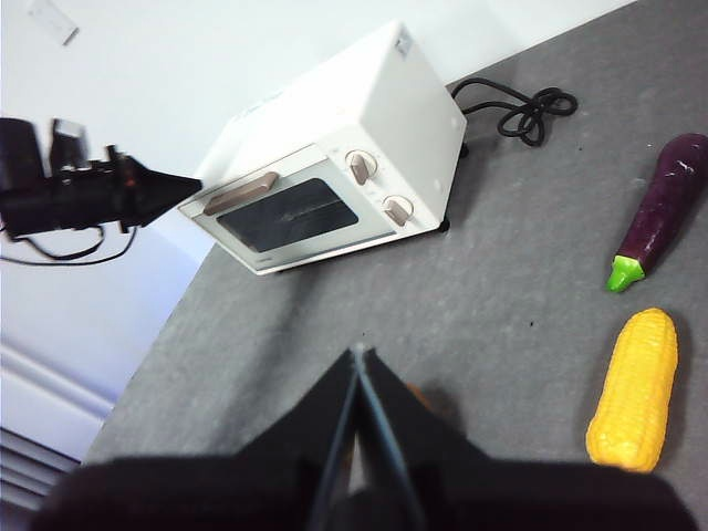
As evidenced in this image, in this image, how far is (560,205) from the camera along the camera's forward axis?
0.542 metres

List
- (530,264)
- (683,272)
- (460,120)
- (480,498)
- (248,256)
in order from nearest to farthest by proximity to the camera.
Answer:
(480,498) < (683,272) < (530,264) < (460,120) < (248,256)

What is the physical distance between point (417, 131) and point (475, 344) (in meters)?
0.261

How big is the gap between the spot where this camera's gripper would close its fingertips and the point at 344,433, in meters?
0.039

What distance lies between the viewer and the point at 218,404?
70.9 centimetres

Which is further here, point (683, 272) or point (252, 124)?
point (252, 124)

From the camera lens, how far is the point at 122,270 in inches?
58.78

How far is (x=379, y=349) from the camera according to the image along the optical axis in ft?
1.893

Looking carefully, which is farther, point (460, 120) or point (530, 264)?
point (460, 120)

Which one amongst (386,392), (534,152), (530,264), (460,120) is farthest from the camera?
(460,120)

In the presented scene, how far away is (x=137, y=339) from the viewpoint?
1.527 meters

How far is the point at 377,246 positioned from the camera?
2.317 ft

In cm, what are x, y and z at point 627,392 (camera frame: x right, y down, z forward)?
(18.1, 8.8, 34.3)

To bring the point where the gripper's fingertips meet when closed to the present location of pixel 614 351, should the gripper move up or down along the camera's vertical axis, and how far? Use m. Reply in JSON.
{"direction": "down", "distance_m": 0.040}

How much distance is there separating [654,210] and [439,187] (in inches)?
9.72

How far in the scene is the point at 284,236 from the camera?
2.334 feet

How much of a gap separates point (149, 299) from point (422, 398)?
1276 millimetres

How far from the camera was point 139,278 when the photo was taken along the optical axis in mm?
1527

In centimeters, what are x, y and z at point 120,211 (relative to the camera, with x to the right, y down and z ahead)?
(-25.7, -5.5, 53.0)

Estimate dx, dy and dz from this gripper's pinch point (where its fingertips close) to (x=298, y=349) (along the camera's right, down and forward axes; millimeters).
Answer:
(-88, 89, 540)

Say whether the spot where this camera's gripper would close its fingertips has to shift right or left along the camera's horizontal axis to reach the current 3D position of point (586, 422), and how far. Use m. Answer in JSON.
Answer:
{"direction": "right", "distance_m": 0.174}

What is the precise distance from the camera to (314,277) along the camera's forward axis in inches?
29.87

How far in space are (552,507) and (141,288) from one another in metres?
1.635

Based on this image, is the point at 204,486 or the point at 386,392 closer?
the point at 204,486

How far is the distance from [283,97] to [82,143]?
0.271 metres

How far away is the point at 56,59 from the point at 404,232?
91.0 centimetres

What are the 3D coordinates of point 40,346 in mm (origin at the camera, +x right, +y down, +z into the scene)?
(-866, 223, 1345)
